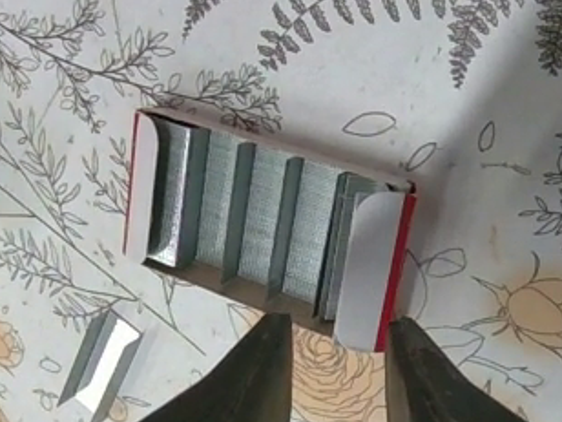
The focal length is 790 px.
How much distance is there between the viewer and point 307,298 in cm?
18.7

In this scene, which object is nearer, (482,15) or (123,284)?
(482,15)

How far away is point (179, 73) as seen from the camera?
7.63 inches

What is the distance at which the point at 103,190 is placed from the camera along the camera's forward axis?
0.708 feet

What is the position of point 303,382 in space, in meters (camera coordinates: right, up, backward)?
(0.006, -0.044, -0.200)

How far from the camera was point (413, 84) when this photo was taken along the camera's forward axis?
0.542 ft

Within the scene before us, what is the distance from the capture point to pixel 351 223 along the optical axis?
0.570ft

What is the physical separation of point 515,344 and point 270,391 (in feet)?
0.244

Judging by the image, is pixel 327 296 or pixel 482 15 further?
pixel 327 296

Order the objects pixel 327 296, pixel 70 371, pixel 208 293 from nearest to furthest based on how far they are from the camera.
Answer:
pixel 327 296 → pixel 208 293 → pixel 70 371

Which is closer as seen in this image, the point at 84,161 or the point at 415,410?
the point at 415,410

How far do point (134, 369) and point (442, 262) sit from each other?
3.99 inches

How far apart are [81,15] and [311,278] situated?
0.289 feet

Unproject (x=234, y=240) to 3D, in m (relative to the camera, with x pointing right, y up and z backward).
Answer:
(-0.011, -0.007, -0.194)

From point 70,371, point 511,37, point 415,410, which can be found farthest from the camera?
point 70,371

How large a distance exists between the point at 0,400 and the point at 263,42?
15.5cm

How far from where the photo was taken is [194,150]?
0.620 ft

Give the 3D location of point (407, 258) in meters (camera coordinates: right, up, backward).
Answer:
(0.029, -0.011, -0.176)

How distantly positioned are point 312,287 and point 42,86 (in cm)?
9.3

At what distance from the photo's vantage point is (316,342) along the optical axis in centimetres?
19.4

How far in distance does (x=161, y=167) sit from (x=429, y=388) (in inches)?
4.29

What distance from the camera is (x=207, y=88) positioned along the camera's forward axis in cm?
19.1

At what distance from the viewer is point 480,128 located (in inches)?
6.32
